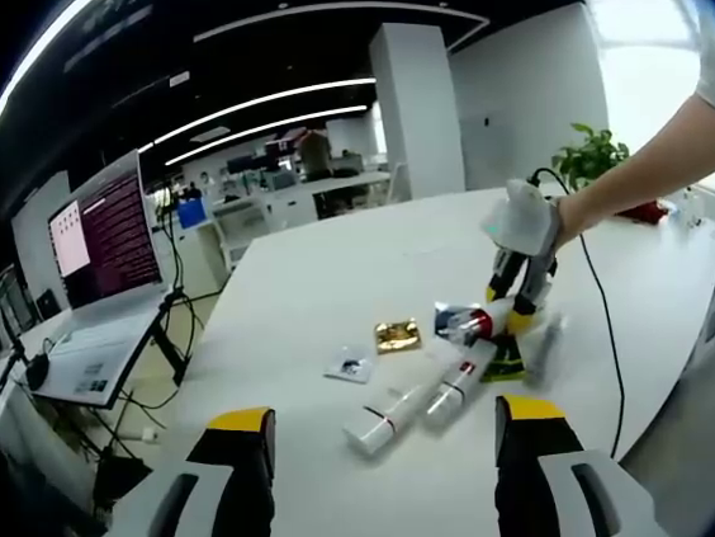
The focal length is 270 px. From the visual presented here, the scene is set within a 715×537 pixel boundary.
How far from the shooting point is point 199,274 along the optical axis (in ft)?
7.804

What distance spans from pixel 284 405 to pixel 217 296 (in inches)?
99.26

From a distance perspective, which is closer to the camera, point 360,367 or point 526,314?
point 526,314

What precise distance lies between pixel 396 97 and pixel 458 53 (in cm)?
176.4

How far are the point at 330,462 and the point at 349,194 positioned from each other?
3.202m

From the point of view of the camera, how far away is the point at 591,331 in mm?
273

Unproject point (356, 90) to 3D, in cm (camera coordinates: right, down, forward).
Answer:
(-8.7, -381.5, 487.2)

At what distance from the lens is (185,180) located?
15.602 feet

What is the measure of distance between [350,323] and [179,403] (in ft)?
1.060

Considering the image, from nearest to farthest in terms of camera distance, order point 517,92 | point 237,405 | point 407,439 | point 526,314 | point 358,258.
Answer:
point 407,439, point 526,314, point 237,405, point 358,258, point 517,92

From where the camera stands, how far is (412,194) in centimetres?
292.7

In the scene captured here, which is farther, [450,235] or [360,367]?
[450,235]

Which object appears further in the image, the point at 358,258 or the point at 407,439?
the point at 358,258

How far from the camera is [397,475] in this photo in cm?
19.4

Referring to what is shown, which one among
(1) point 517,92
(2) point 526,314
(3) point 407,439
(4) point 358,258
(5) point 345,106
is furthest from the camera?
(5) point 345,106

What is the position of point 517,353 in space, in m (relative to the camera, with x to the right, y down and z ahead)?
(0.206, 0.109, 0.290)

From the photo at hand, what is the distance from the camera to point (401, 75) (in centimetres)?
236.4

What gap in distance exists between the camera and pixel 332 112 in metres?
5.011

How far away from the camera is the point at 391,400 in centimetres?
24.9

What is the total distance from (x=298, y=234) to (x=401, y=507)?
0.983m

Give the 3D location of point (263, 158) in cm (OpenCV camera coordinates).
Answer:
(-188.2, -216.3, 474.8)

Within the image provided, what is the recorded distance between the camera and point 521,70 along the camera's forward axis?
1.999 meters

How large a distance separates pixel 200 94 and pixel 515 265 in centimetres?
467.3
